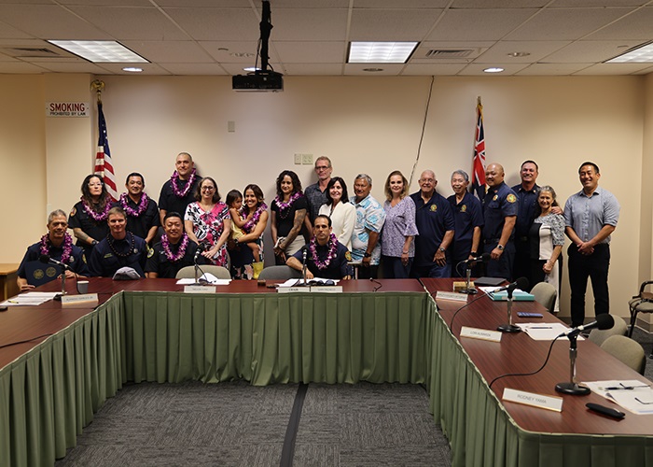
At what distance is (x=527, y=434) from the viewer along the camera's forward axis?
2141mm

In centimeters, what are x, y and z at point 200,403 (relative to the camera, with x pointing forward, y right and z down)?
(432, -88, 118)

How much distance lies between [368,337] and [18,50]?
169 inches

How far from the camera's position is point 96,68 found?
6.87 m

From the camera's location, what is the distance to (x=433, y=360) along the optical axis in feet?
13.4

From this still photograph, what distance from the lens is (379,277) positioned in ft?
23.6

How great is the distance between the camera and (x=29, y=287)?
16.4 feet

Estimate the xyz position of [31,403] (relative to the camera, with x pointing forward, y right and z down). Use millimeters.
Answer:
(2994, -1418, 813)

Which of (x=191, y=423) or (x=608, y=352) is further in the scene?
(x=191, y=423)

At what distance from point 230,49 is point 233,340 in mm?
2767

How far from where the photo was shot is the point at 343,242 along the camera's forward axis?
6293 millimetres

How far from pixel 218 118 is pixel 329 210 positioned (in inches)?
78.3

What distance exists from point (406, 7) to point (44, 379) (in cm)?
325

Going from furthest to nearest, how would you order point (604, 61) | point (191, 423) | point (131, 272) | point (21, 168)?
point (21, 168) > point (604, 61) > point (131, 272) > point (191, 423)

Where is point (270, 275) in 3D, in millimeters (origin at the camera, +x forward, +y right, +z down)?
(5234, -466, 349)

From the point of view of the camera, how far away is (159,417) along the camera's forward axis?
161 inches

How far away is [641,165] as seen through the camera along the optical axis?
7.34 metres

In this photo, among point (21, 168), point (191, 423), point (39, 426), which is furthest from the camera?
point (21, 168)

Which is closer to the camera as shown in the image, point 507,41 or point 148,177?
point 507,41

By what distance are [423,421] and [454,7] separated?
2788 mm

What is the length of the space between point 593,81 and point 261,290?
4.95 metres

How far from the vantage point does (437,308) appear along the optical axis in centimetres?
412

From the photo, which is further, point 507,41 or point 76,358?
point 507,41
